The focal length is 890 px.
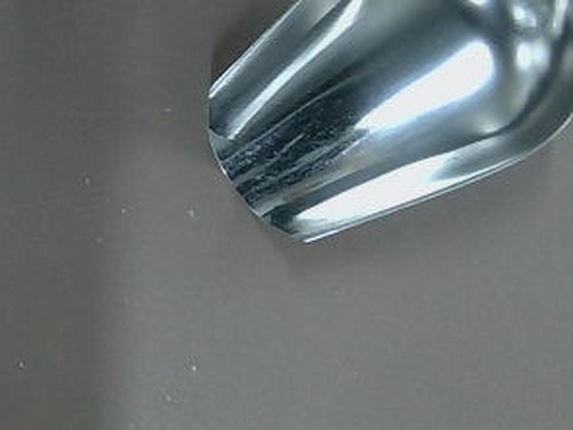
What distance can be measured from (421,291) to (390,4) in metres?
0.115

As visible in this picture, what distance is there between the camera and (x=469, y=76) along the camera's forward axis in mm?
331

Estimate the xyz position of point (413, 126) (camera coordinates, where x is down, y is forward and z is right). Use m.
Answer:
(-0.033, 0.334, 0.047)

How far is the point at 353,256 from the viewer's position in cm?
36.3

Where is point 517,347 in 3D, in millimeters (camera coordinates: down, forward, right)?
(53, 370, 92)

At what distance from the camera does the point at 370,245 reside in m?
0.363

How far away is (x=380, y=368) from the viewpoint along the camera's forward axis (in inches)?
14.47

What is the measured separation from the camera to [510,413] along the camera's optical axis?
37.2 centimetres

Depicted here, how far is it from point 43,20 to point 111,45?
0.029 meters

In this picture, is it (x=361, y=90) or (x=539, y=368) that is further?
(x=539, y=368)

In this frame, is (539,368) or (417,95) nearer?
(417,95)

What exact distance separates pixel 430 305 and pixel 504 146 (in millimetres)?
74

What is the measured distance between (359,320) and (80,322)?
0.369ft

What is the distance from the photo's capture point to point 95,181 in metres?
0.355

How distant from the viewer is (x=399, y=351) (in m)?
0.367

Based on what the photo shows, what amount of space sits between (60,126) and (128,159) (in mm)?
30

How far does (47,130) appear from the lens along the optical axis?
0.352m

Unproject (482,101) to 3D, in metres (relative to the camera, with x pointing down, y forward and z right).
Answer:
(-0.041, 0.332, 0.071)

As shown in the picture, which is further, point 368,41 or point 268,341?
point 268,341

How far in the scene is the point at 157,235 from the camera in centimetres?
35.8

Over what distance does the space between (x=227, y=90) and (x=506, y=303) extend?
0.462ft
